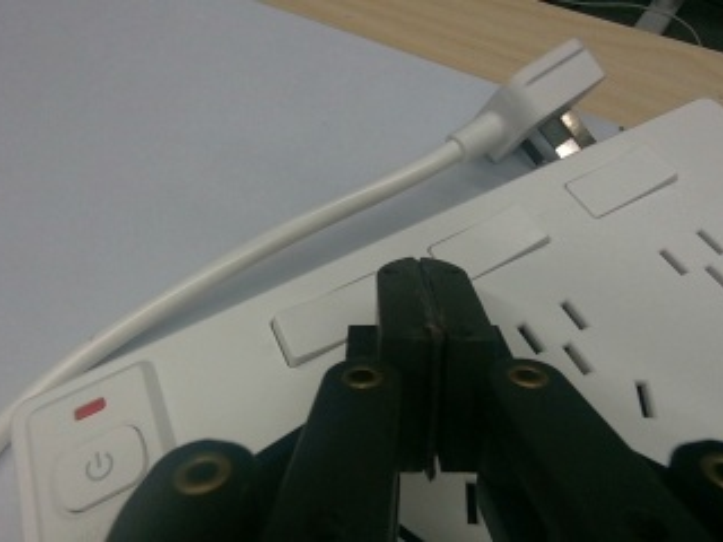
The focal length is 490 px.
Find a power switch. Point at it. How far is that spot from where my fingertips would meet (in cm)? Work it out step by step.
Where the fingertips would meet: at (413, 299), depth ≈ 11.2 cm
Power switch: at (100, 468), depth ≈ 10.1 cm
Forward = object depth - fingertip depth = 10.1 - 11.2 = -1.1 cm
Right of the fingertips ≈ -6.5 cm
Down from the fingertips ≈ 3.4 cm
Total distance = √(forward² + right² + down²) = √((-1.1)² + (-6.5)² + 3.4²) = 7.4 cm
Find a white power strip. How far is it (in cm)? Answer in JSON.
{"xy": [656, 256], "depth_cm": 12.3}
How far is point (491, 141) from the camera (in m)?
0.155
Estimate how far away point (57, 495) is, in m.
0.099
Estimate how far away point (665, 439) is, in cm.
10.1
